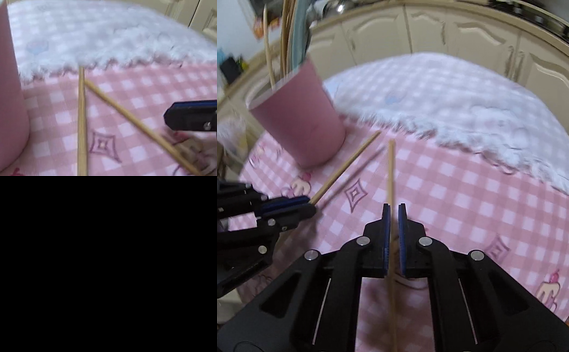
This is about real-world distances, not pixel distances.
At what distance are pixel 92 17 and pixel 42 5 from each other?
8.9cm

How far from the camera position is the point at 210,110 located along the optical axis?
12.5 centimetres

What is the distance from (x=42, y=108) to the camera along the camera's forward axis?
172mm

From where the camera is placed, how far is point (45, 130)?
15.7 centimetres

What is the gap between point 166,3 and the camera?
67.8cm

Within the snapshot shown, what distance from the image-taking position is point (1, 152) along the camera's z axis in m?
0.12

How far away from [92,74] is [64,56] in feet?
0.13

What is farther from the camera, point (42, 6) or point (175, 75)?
point (42, 6)

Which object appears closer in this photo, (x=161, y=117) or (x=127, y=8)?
(x=161, y=117)

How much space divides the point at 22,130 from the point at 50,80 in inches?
2.89

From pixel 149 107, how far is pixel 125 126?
0.04m

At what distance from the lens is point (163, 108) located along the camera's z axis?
0.20 m

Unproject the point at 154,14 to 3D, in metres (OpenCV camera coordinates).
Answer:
(0.086, -0.138, 0.357)

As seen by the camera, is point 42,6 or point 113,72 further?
point 42,6

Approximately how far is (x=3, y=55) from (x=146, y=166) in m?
0.13

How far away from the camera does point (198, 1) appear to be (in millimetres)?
635

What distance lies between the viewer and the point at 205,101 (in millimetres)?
140

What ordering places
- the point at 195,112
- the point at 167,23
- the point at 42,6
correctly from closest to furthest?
the point at 195,112 → the point at 42,6 → the point at 167,23

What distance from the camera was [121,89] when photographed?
205mm

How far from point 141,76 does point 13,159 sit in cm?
15.5

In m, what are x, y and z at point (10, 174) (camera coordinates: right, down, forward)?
(-0.070, 0.060, 0.125)

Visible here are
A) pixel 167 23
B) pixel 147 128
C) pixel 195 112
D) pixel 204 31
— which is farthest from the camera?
pixel 204 31

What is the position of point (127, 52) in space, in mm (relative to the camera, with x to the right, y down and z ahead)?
(23, -42, 243)
